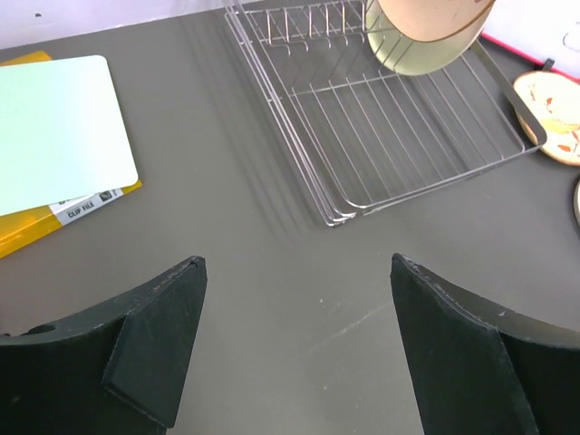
[request] Range to the yellow clip file seen at [54, 217] (centimetres)?
[reply] Approximately 37.5 cm.
[request] Which one is farther, camera-wise: pixel [254, 337] or pixel [415, 158]?
[reply] Pixel [415, 158].
[request] Pixel [33, 105] from the yellow clip file seen at [54, 217], distance (centimetres)?
[reply] Approximately 15.9 cm.
[request] Can you measure pixel [254, 337] to pixel [198, 94] (centimetres)?
[reply] Approximately 33.2 cm.
